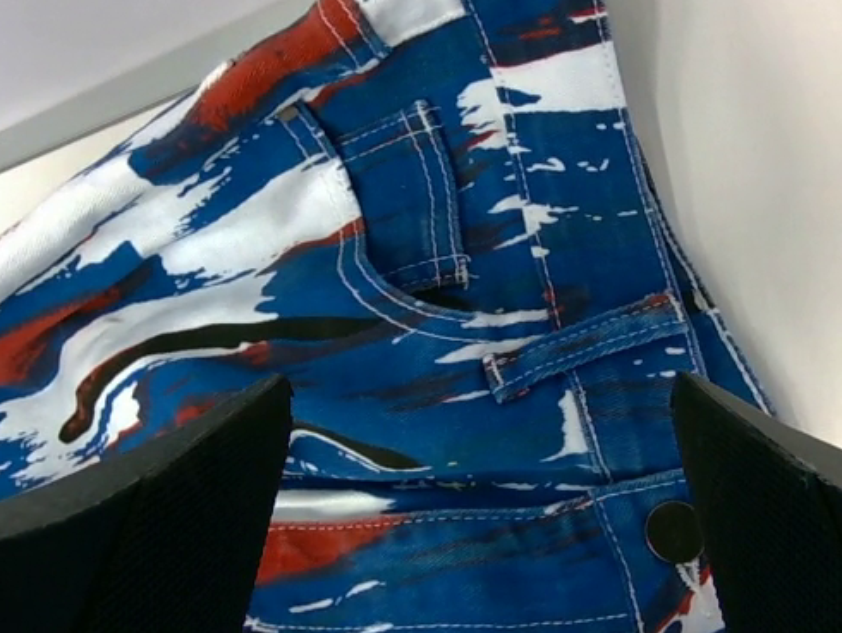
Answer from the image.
Q1. you're the gripper. is the waistband less than 100 mm from your fingertips?
A1. yep

Q2. how much left or right till im lined up with the button
Give it in mm. Use a full sentence.
A2. I need to move sideways to line up with the button, and the move is 54 mm right.

Q3. How far from the camera would you say the button is (mm)? Use a full sentence.
A3. The button appears at a camera distance of 184 mm.

